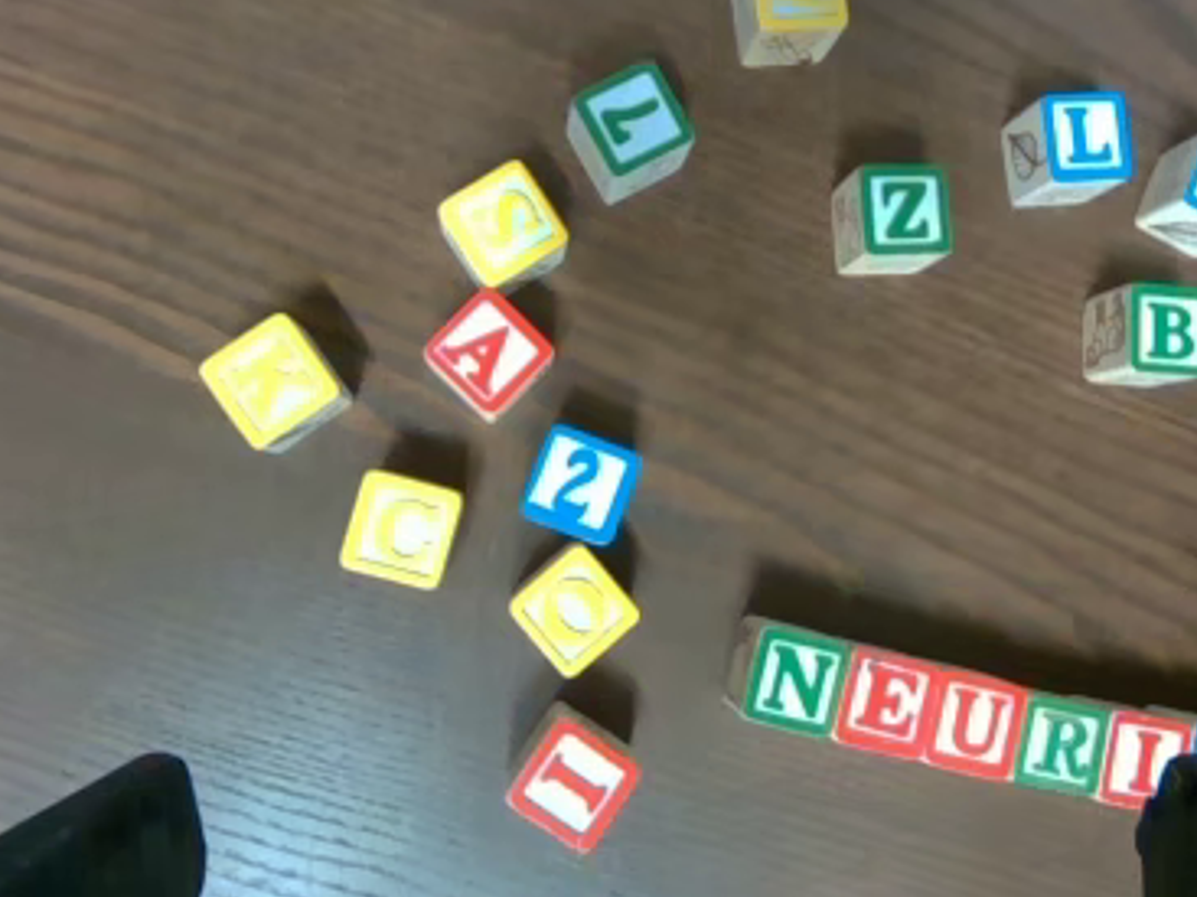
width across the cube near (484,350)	3 centimetres.
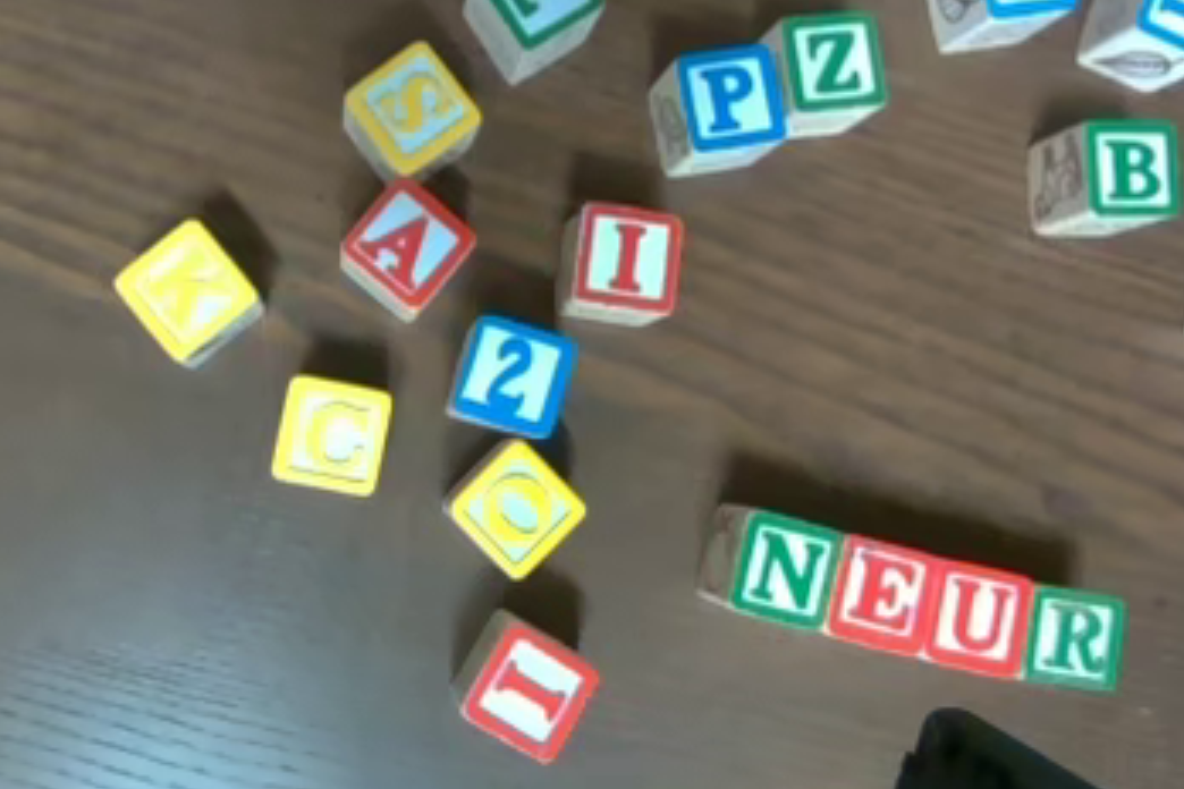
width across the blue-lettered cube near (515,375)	3 centimetres.
